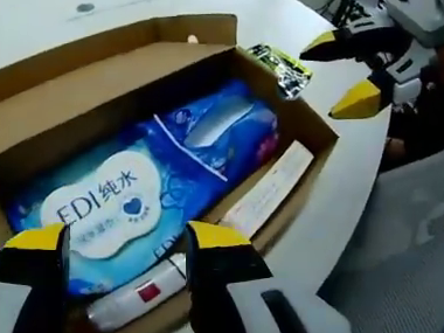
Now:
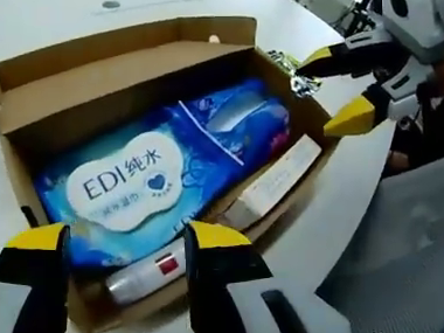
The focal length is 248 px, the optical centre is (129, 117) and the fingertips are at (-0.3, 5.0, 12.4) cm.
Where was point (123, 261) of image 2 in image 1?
[104, 287]
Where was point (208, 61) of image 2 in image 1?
[186, 67]
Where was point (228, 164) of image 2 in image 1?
[210, 181]
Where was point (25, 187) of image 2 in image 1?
out of view
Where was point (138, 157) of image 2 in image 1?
[112, 180]
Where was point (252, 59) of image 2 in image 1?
[234, 59]
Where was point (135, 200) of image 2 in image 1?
[111, 226]
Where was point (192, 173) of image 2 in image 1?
[171, 193]
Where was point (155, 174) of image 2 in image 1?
[131, 198]
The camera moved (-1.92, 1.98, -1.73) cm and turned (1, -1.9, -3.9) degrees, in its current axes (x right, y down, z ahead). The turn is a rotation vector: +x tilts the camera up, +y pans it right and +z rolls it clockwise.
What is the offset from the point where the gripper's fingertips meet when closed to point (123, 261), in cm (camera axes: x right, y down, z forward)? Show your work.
In image 1: (104, 287)
Lens distortion: too large to triangulate
Depth ≈ 17.7 cm
Right of the camera ≈ -0.5 cm
Down from the camera ≈ 11.7 cm
From the fingertips = (right, down, depth) − fingertips = (-0.5, 11.7, 17.7) − (-0.3, 5.0, 12.4) = (-0.2, 6.7, 5.3) cm
Between the fingers? no
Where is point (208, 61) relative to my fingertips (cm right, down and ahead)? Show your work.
In image 1: (186, 67)
Lens distortion: too large to triangulate
Depth ≈ 24.1 cm
Right of the camera ≈ 8.1 cm
Down from the camera ≈ -5.7 cm
From the fingertips = (right, down, depth) − fingertips = (8.1, -5.7, 24.1) − (-0.3, 5.0, 12.4) = (8.4, -10.7, 11.7) cm
Between the fingers? no
